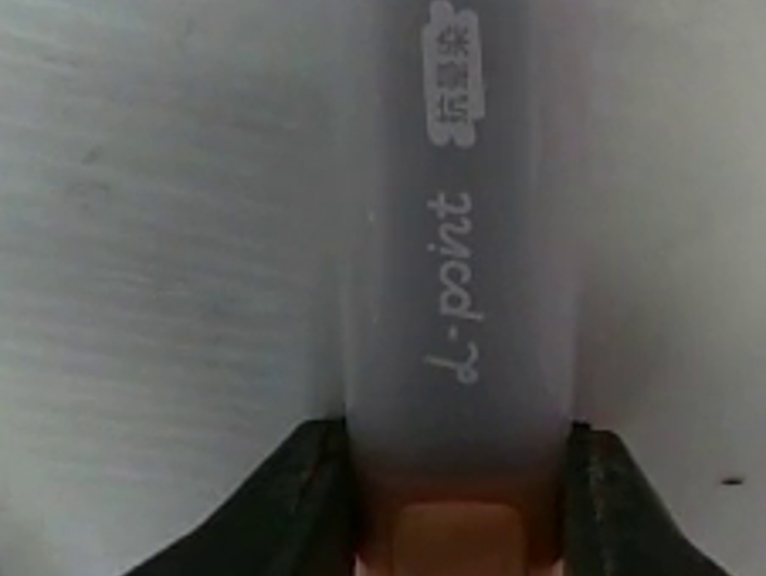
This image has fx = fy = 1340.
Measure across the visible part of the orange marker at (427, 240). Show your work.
Real size ≈ 2.2 cm
Endpoints: (348, 243), (571, 237)
Size in pixels = √((571 − 348)² + (243 − 237)²) = 223 px
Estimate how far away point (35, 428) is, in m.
0.147
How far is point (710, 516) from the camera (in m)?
0.161
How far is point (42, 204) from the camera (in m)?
0.132
